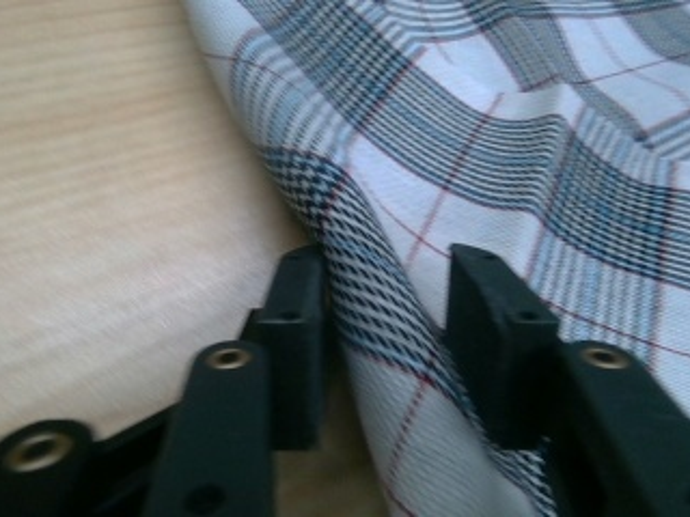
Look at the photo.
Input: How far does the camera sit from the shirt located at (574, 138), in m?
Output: ~0.149 m
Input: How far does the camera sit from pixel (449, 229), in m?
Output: ~0.113 m
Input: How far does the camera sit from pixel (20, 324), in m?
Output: ~0.101 m
